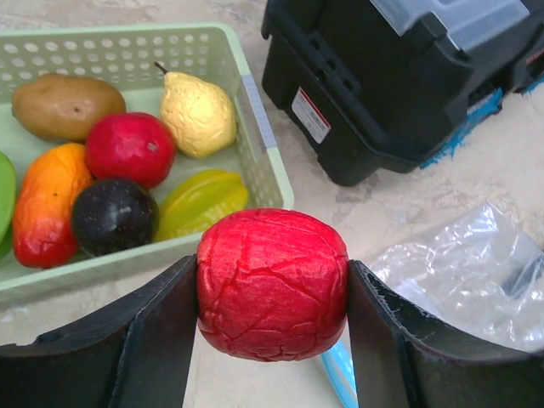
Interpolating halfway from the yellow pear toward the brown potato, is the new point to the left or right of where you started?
left

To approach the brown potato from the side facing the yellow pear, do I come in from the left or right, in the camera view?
right

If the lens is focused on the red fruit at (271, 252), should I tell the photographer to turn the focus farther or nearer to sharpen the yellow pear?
farther

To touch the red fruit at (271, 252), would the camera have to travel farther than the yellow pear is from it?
no

